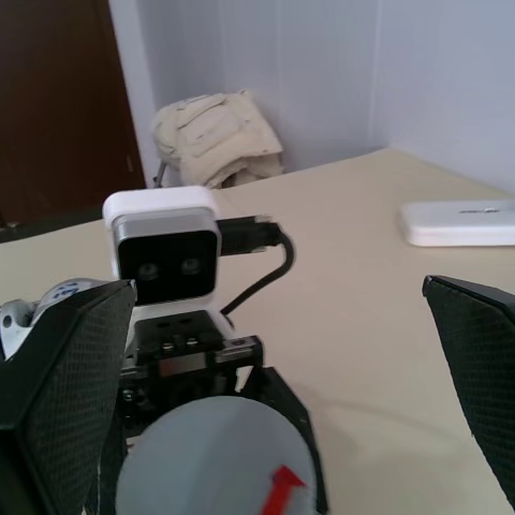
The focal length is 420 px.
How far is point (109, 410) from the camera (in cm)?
8.4
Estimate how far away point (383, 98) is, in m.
0.824
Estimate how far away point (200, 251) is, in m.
0.175
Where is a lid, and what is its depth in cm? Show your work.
Position in the image: (218, 459)
Edge pixels: (127, 455), (310, 455)
Size in the image = 310 - 127 = 183 px
Real size: about 4.8 cm
Depth = focal length * real size / size in the image = 420 * 4.8 / 183 = 11.0 cm
